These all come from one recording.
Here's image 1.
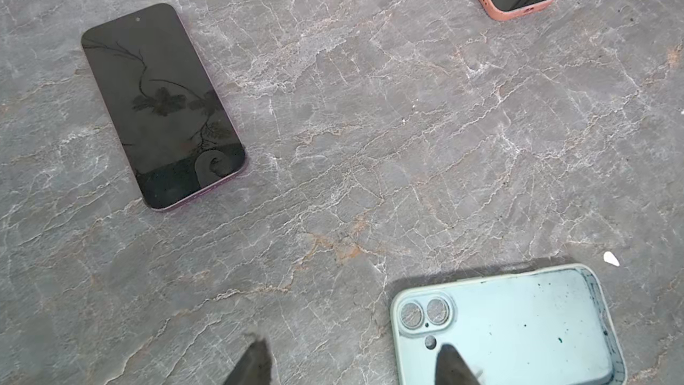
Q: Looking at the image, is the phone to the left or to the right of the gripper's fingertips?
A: left
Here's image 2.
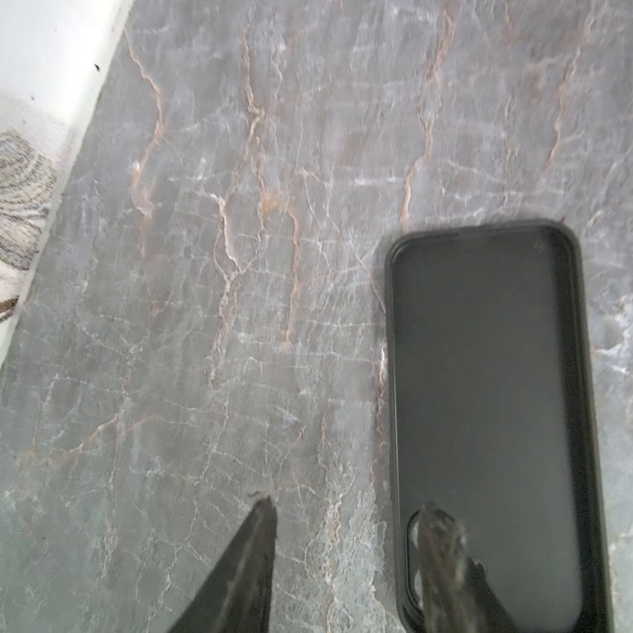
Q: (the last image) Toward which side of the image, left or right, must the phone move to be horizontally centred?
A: left
